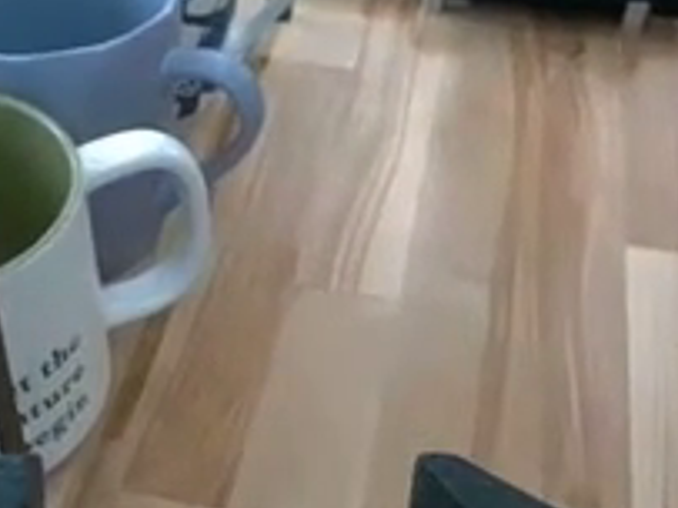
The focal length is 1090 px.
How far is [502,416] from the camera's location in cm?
40.8

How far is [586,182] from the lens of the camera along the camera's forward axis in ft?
1.707

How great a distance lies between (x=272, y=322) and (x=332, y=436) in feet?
0.201

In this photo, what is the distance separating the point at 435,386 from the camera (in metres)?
0.417

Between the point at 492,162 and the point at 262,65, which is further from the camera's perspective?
the point at 262,65

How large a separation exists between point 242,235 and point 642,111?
0.712 feet

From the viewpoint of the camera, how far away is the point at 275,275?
456 mm

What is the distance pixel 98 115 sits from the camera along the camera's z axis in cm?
32.8

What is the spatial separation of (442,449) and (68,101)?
0.180 m

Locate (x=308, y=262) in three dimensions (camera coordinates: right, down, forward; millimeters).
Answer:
(-14, 4, 465)

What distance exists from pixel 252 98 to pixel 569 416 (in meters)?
0.168

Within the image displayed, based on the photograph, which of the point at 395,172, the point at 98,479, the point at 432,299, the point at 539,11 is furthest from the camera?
the point at 539,11

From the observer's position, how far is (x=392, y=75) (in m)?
0.580

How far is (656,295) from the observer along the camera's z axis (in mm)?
464

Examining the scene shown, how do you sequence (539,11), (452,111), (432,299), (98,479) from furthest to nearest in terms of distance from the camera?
(539,11) > (452,111) > (432,299) > (98,479)

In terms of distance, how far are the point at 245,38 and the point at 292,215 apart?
8.0 cm

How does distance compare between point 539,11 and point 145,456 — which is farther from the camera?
point 539,11

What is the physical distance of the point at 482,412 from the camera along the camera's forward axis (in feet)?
1.341

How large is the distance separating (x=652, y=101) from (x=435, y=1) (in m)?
0.132

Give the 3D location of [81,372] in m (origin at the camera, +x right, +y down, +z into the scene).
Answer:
(-0.073, 0.033, 0.297)

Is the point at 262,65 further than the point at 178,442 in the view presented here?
Yes

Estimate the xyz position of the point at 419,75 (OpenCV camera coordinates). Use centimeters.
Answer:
(3.8, -9.2, 58.1)

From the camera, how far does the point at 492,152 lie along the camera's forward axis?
0.533m
